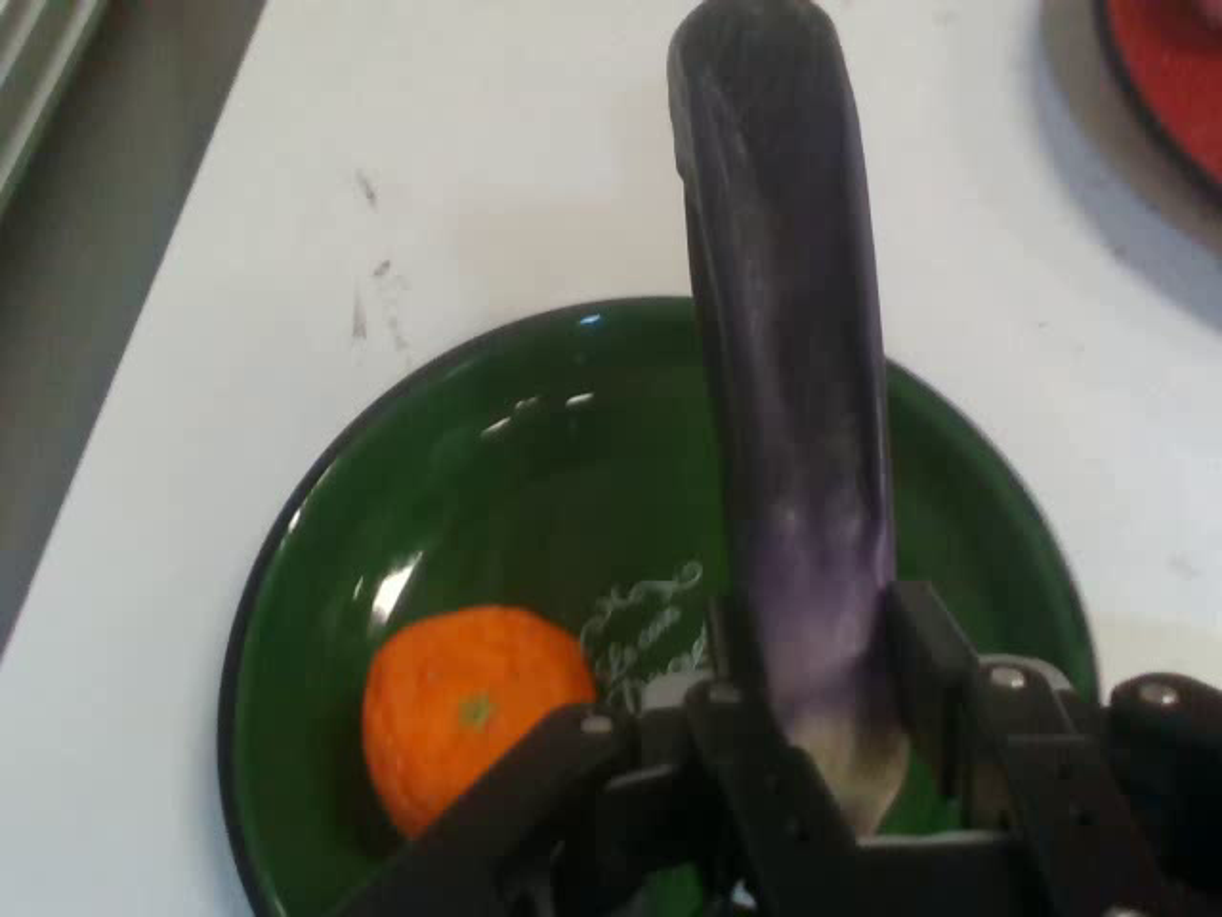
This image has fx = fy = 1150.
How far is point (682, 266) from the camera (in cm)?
38.8
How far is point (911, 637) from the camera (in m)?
0.166
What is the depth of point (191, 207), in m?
0.406
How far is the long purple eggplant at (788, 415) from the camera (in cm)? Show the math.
Actual size ≈ 2.7 cm
Opposite edges: (718, 424), (885, 404)
Size in the image = √((885 - 718)² + (424 - 404)²) = 168 px
Depth = focal length · actual size / size in the image = 1150 · 2.7 / 168 = 18.5 cm
